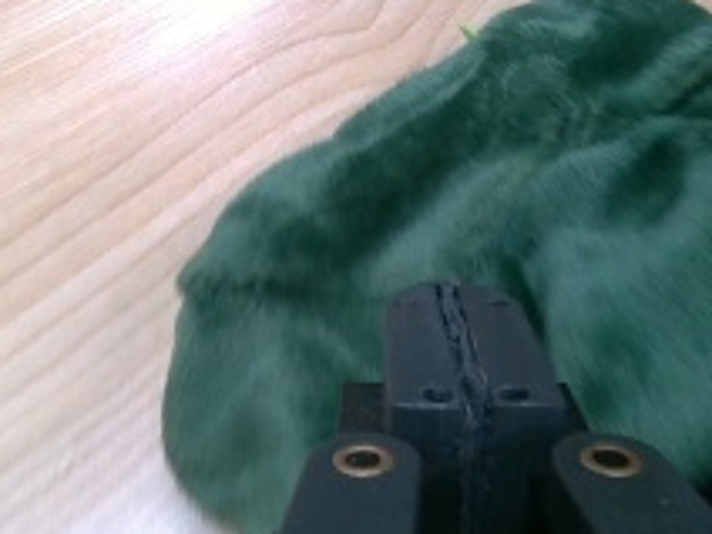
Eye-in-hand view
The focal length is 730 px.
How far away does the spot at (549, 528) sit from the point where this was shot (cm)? 7.2
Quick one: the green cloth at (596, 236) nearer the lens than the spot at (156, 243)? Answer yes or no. yes
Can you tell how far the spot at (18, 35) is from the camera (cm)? 24.6
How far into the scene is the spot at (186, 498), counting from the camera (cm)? 17.5
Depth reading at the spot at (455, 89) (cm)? 18.2
